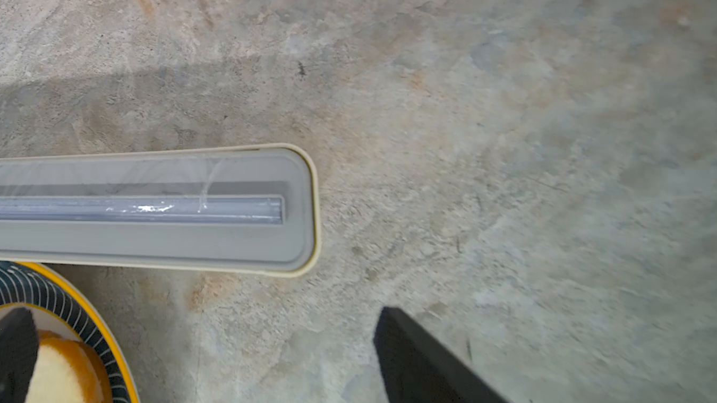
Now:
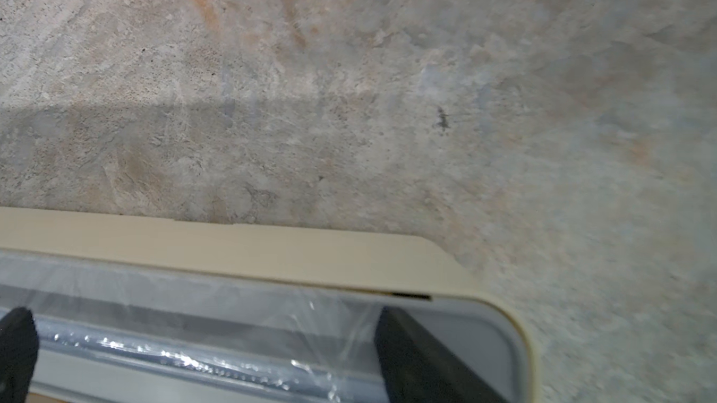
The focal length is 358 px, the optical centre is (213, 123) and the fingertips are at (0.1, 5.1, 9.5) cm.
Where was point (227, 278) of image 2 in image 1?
[142, 155]
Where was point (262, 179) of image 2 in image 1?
[186, 121]
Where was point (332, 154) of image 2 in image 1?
[232, 99]
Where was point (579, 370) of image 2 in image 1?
[392, 230]
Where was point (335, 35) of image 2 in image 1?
[232, 18]
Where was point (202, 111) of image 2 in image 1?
[143, 77]
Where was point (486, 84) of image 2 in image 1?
[326, 44]
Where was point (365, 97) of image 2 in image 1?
[252, 59]
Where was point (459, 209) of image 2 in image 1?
[314, 129]
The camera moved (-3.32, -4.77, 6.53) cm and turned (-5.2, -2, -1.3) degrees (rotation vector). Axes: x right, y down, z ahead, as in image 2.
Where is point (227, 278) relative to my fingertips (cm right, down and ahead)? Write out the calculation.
In image 1: (142, 155)
Lens distortion: small
Without the rotation = (142, 155) rotated by (5.2, 2, 1.3) degrees = (155, 121)
Shift in y = 121 - 278 = -157 px
Pixels from centre = 121 - 123 = -2 px
Depth = (focal length * move down - pixels from centre * move ahead) / shift = (358 * (-4.77) - (-2) * 6.53) / (-157) = (-1707.66 - (-13.06)) / (-157) = -1694.6 / (-157) = 10.8 cm
Right of the camera ~ 0.5 cm
Down from the camera ~ 4.4 cm
Offset = (right, down, depth) - fingertips = (0.5, 4.4, 10.8) - (0.1, 5.1, 9.5) = (0.4, -0.7, 1.3) cm
If I closed now, would that point be between the fingertips? maybe
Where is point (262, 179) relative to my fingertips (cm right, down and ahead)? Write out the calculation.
In image 1: (186, 121)
Lens distortion: small
Without the rotation = (186, 121) rotated by (5.2, 2, 1.3) degrees = (199, 88)
Shift in y = 88 - 179 = -91 px
Pixels from centre = 88 - 123 = -35 px
Depth = (focal length * move down - pixels from centre * move ahead) / shift = (358 * (-4.77) - (-35) * 6.53) / (-91) = (-1707.66 - (-228.55)) / (-91) = -1479.11 / (-91) = 16.3 cm
Right of the camera ~ 2.3 cm
Down from the camera ~ 2.4 cm
Offset = (right, down, depth) - fingertips = (2.3, 2.4, 16.3) - (0.1, 5.1, 9.5) = (2.2, -2.7, 6.8) cm
If I closed now, would that point be between the fingertips? no
